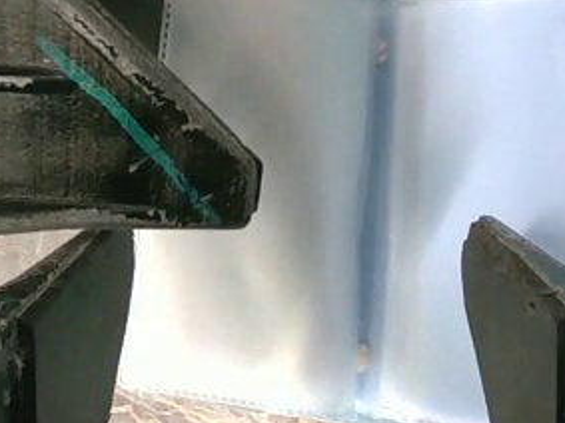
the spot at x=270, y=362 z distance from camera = 19 centimetres
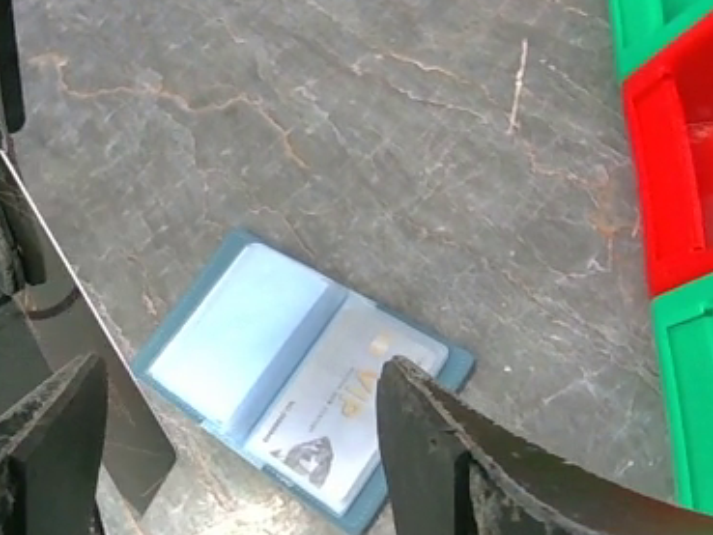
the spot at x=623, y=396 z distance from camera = 36 centimetres
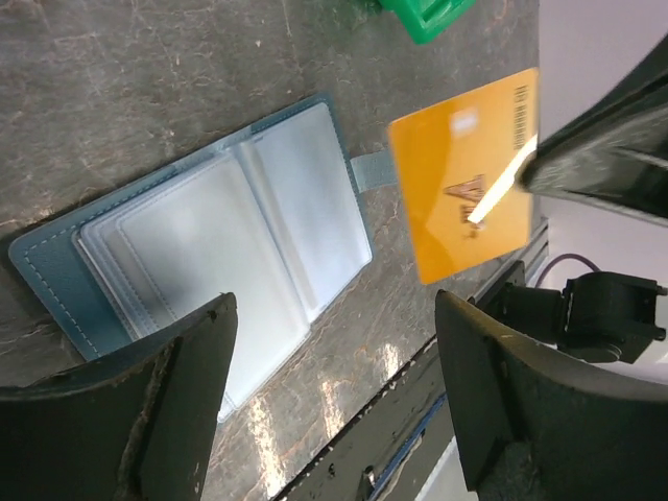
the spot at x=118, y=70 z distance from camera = 14 centimetres
